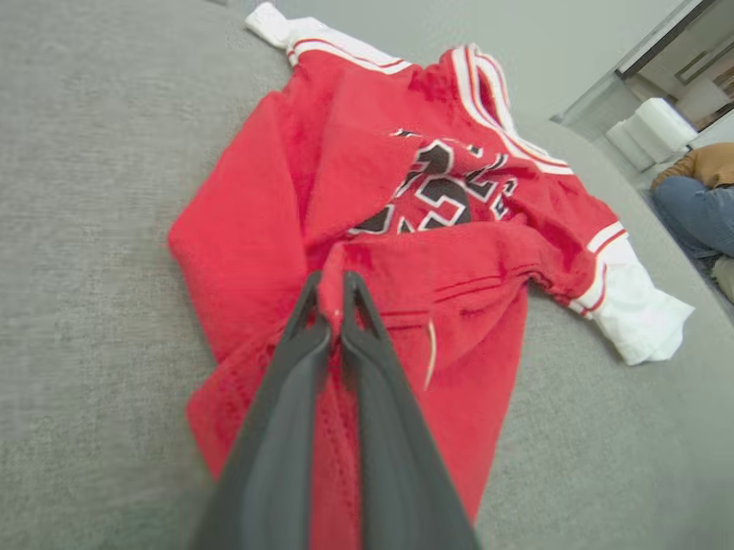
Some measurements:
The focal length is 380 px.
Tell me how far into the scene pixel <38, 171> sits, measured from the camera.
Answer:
12.5 cm
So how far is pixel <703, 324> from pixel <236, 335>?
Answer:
49.2 cm
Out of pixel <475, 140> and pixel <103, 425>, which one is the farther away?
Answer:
pixel <475, 140>
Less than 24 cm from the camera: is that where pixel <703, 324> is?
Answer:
no
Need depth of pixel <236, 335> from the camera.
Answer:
12.4 cm
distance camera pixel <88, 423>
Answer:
10.2 cm
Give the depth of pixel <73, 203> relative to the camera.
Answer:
12.7 cm
